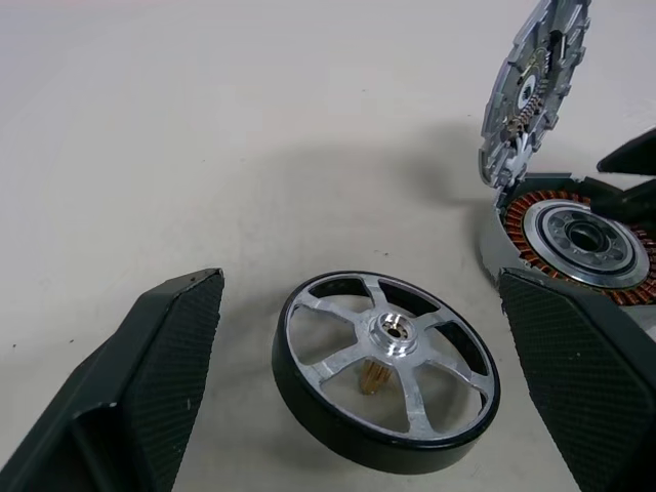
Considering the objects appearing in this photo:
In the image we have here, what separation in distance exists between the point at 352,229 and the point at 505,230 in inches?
3.06

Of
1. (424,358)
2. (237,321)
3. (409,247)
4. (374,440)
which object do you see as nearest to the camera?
(374,440)

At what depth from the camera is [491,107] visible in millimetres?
165

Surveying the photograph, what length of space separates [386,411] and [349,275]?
0.057m

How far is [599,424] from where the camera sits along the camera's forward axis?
0.217 ft

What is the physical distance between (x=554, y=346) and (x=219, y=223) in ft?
0.563

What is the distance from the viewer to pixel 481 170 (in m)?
0.188

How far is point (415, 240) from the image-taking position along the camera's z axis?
21.7 cm

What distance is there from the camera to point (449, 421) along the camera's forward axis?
150 millimetres

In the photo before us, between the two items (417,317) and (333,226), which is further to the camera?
(333,226)

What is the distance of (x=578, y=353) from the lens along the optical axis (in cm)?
7.2

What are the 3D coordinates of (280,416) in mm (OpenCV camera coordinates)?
(-16, 63, 149)

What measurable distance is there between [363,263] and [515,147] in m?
0.098

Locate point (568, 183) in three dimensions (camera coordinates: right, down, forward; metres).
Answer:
(0.138, -0.036, 0.226)

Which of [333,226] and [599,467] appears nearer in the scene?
[599,467]

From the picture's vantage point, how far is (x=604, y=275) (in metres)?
0.181

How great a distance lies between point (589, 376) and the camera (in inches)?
2.71

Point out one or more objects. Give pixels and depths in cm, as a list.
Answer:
- spoked rotor [386, 368]: 14.0 cm
